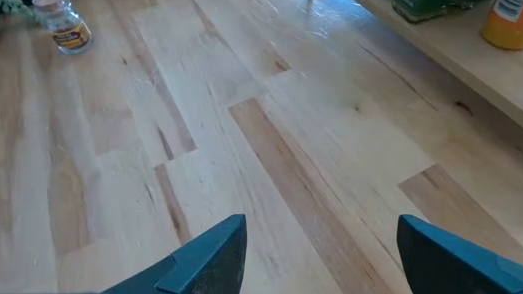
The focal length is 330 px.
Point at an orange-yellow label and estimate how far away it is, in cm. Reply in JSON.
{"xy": [72, 39], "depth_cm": 39.1}
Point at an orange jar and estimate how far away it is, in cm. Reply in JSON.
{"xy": [521, 11], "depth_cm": 26.6}
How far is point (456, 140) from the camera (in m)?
0.294
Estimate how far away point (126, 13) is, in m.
0.451
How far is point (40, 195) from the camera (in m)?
0.282
